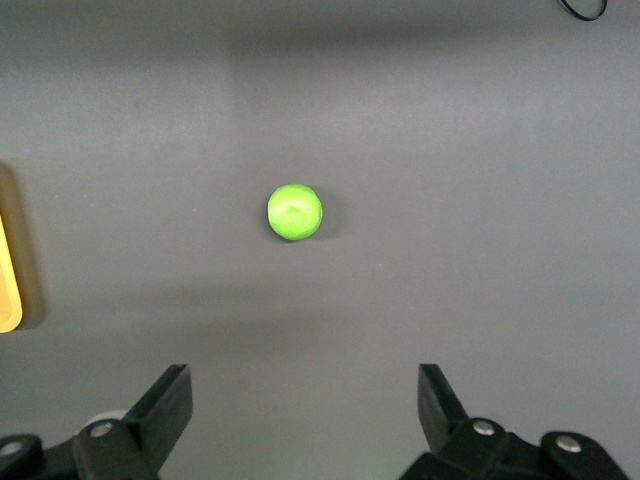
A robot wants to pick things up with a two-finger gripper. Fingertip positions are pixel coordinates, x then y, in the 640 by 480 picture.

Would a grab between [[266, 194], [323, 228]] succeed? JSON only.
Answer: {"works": true}

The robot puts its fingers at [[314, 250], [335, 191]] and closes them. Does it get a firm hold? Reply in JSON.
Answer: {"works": false, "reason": "slips"}

